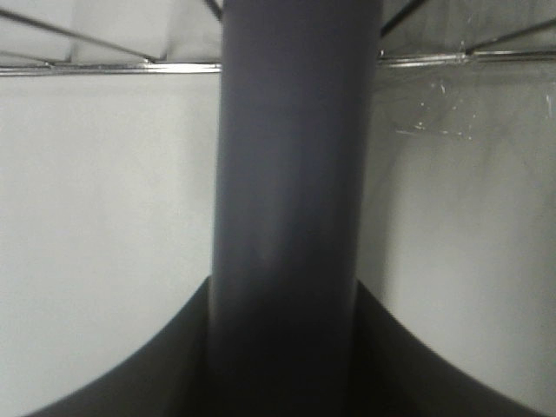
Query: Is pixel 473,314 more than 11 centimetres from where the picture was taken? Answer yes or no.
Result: Yes.
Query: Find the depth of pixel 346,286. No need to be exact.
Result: Maybe 9 centimetres.
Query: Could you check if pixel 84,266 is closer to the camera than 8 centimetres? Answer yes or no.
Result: No.
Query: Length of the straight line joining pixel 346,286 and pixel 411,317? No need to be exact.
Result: About 12 centimetres.
